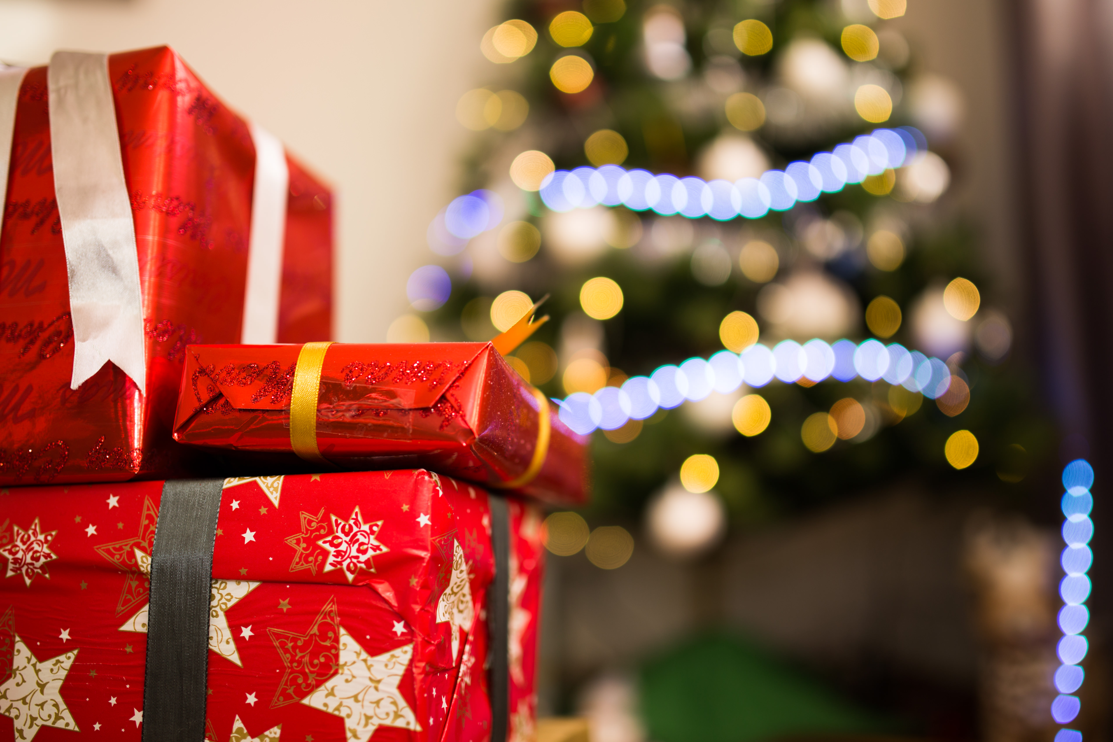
Tell me if the white satin ribbon seen at column 94, row 218 would slide into a 2 centimetres opening without touching the sides. Return a boolean.
false

Set the gripper width for the gold ribbon seen at column 306, row 402: how wide is it?
1.3 centimetres

distance from camera to the white satin ribbon seen at column 94, row 218?
52.4 centimetres

